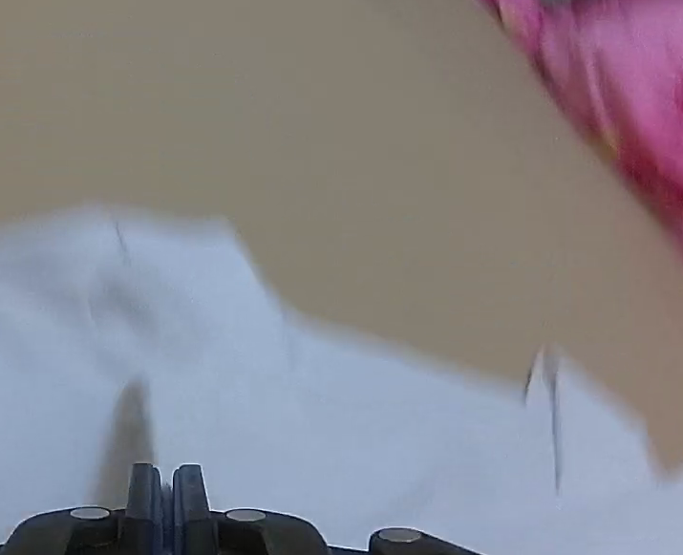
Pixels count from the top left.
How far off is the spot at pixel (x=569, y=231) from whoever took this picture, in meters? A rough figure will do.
From the viewpoint of this photo, the spot at pixel (x=569, y=231) is 0.69 m away.
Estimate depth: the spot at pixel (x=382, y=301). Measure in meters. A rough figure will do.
Measured from the camera, the spot at pixel (x=382, y=301) is 0.40 m away.
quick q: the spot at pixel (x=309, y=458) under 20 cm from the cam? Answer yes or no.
no
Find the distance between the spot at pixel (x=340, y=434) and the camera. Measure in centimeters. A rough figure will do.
Measured from the camera, the spot at pixel (x=340, y=434) is 29 cm away.
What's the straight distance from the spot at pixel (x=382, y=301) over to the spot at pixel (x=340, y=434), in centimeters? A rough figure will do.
Going straight from the spot at pixel (x=382, y=301) to the spot at pixel (x=340, y=434) covers 12 cm.
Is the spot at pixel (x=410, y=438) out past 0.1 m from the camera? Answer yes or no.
yes
